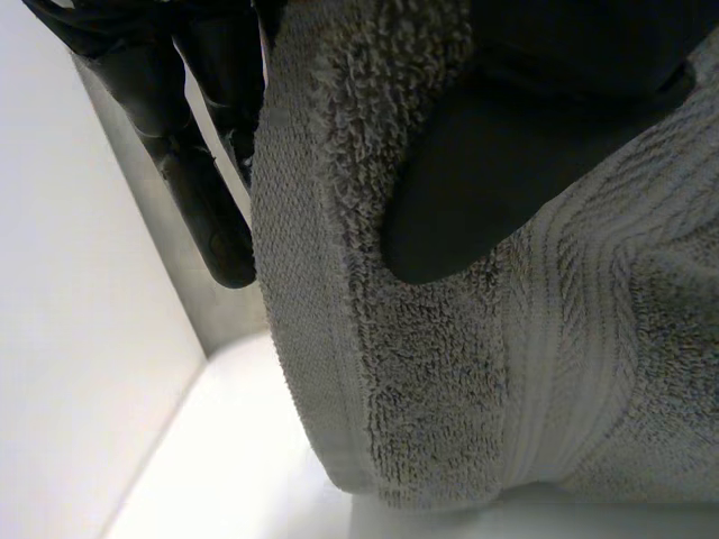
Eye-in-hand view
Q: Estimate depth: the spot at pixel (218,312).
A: about 67.4 centimetres
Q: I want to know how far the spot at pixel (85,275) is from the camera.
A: about 44.7 centimetres
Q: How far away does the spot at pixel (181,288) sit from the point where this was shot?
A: about 65.9 centimetres
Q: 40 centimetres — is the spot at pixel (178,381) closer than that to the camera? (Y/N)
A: N
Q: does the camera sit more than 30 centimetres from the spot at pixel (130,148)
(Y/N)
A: Y
